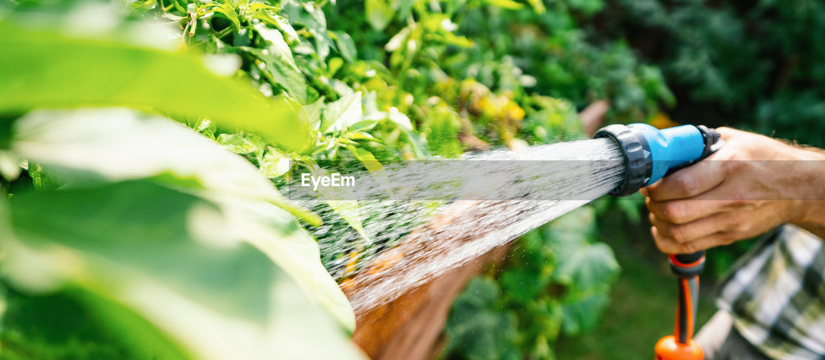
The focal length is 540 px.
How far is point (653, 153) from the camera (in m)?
0.465
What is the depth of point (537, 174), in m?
0.516
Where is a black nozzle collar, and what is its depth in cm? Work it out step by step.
Position in the image: (630, 156)
Edge pixels: (621, 124), (638, 190)
Apparent size = √((638 − 621)² + (190 − 124)²) = 68 px
Physical size ≈ 5.7 cm
Depth = focal length × physical size ÷ apparent size = 540 × 5.7 ÷ 68 = 45.3 cm
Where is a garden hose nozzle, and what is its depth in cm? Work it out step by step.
Position in the image: (659, 152)
Edge pixels: (594, 136), (722, 142)
Apparent size = √((722 − 594)² + (142 − 136)²) = 128 px
Physical size ≈ 11.2 cm
Depth = focal length × physical size ÷ apparent size = 540 × 11.2 ÷ 128 = 47.2 cm
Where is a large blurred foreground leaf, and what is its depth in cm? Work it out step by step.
Position in the image: (182, 170)
Edge pixels: (29, 114), (350, 309)
Apparent size = √((350 − 29)² + (309 − 114)²) = 376 px
Physical size ≈ 12.7 cm
Depth = focal length × physical size ÷ apparent size = 540 × 12.7 ÷ 376 = 18.2 cm
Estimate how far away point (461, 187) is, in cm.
49.5
